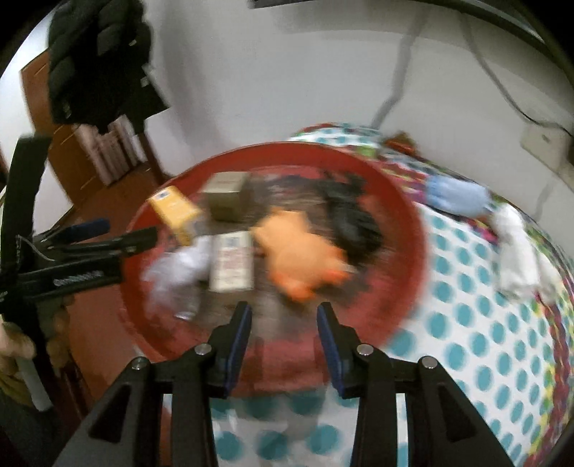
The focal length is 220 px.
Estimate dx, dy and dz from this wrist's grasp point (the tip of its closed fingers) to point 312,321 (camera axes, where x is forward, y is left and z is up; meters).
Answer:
(0.041, -0.023, -0.023)

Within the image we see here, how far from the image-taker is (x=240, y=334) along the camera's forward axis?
8.9cm

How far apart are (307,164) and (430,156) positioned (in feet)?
0.824

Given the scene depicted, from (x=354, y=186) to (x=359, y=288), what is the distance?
0.103 m

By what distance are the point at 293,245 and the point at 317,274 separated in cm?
2.9

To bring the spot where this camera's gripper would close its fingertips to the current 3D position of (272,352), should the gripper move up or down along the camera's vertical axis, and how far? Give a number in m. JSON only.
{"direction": "down", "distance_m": 0.044}

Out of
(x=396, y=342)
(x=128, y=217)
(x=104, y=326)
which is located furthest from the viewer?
(x=128, y=217)

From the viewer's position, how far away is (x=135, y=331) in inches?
5.21

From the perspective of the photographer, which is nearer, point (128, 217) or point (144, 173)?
point (128, 217)

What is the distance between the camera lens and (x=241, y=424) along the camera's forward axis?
0.120 meters

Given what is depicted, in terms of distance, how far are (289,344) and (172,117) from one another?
1211 millimetres

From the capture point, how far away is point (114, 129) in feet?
5.025

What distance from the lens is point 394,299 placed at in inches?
6.22

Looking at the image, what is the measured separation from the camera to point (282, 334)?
164 mm

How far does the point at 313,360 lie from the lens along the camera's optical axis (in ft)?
0.485

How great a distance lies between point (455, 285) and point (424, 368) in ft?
0.539

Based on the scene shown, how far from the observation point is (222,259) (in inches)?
7.21

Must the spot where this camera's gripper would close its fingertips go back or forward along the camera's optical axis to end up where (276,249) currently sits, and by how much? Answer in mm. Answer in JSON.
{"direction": "forward", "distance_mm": 44}

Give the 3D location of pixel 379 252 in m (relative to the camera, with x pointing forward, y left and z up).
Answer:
(0.207, -0.097, -0.004)

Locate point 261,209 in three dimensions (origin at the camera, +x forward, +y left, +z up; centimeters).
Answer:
(26.8, 2.6, 4.7)

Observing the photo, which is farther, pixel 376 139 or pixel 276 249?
pixel 376 139

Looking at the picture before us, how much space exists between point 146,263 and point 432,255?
32.4 cm

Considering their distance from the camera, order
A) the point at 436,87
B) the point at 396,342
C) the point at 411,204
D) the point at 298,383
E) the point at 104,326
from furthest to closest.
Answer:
the point at 104,326 > the point at 436,87 > the point at 411,204 > the point at 396,342 > the point at 298,383

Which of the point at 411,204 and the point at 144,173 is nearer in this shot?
the point at 411,204

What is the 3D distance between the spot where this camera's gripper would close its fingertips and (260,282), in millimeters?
73

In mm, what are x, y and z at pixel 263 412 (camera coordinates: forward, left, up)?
(125, 14, -118)

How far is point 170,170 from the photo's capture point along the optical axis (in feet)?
4.701
